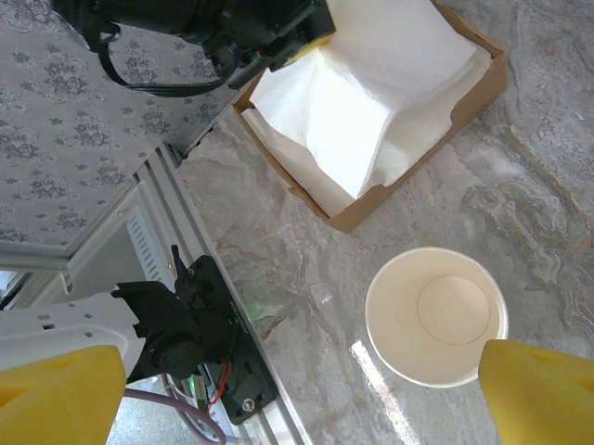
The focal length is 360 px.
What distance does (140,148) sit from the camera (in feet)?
1.846

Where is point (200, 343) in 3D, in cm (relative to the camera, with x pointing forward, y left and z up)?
(36.3, 9.9, -12.1)

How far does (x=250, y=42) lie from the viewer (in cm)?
23.6

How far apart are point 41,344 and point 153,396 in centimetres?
14.2

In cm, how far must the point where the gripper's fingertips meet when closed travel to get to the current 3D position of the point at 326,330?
30.0

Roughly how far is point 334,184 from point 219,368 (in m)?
0.250

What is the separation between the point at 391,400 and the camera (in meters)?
0.337

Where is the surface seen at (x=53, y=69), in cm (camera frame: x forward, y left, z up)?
(41.3, 28.2, 17.7)

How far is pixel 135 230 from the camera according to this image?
56.8 centimetres

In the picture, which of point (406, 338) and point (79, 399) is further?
point (406, 338)

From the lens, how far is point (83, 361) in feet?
0.264

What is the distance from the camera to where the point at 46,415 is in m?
0.068

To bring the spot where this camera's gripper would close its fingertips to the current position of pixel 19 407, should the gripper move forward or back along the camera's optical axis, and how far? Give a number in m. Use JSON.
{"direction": "back", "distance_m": 0.030}

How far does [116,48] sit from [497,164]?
43.9cm

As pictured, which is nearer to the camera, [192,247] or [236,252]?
[236,252]

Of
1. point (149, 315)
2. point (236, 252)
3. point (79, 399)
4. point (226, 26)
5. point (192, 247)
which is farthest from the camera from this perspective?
point (192, 247)

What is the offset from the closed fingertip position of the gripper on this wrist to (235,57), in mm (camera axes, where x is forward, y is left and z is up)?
(148, 43, 146)

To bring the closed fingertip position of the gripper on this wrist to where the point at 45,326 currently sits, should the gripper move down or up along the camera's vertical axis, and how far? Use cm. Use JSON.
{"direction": "down", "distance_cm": 3.9}

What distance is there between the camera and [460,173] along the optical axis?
0.342m

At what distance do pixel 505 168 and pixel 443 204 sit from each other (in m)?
0.061

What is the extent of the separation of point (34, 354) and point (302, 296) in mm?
243

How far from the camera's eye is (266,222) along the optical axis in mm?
444

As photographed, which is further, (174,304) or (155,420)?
(155,420)

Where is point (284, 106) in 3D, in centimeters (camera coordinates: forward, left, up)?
(37.7, 1.4, 12.2)

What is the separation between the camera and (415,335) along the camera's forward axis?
0.302m

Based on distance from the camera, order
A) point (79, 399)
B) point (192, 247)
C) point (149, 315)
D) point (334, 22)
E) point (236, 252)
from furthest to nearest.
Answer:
point (192, 247) > point (236, 252) > point (149, 315) > point (334, 22) > point (79, 399)

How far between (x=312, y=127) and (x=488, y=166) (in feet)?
0.548
